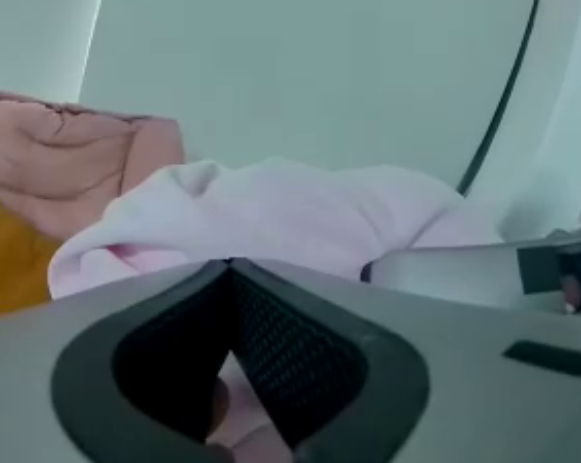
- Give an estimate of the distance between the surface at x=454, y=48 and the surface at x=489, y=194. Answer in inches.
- Best guess: 29 in.
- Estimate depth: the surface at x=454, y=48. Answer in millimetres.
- It's roughly 1072 mm from the lens.
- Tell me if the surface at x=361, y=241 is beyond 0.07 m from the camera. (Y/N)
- Y.
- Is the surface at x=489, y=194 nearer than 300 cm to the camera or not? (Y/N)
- Y.
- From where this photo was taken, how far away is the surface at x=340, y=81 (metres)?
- Roughly 1.01 m from the viewpoint.
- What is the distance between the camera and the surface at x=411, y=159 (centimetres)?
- That's 131 cm.
